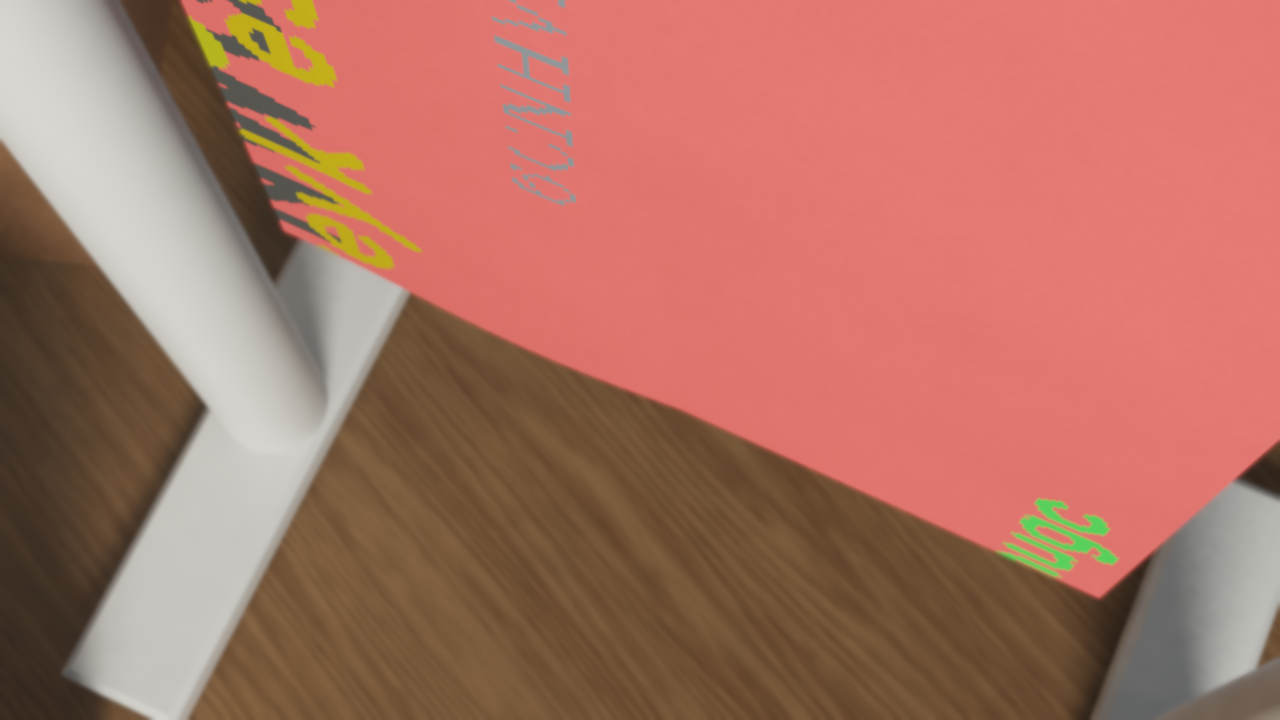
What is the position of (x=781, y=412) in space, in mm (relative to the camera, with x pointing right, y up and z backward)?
(17, -6, -227)

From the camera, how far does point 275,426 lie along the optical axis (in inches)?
17.40

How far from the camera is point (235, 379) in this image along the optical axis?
0.405 meters

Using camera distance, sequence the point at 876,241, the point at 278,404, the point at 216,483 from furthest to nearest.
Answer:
the point at 216,483
the point at 278,404
the point at 876,241

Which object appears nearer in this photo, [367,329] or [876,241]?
[876,241]

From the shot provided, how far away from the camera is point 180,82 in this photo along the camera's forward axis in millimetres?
505

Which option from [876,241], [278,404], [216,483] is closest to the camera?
[876,241]

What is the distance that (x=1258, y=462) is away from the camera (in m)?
0.473

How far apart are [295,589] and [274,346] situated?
8.3 cm

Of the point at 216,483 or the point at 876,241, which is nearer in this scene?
the point at 876,241

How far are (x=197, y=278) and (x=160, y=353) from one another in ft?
0.450

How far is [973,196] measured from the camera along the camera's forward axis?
156 mm

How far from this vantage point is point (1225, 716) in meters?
0.333

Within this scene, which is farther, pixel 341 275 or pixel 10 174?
pixel 341 275

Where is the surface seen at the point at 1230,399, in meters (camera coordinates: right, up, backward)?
(0.053, -0.004, -0.169)

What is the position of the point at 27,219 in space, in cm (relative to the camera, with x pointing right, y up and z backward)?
(-14.9, 3.4, -46.2)

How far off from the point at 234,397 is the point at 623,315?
0.705 ft

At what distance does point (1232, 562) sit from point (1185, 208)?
33.1cm

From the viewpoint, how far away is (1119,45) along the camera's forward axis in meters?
0.128

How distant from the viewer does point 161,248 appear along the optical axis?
0.334 meters

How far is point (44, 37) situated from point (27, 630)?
23.8cm

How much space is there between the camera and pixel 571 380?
48.0 cm

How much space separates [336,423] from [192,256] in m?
0.131
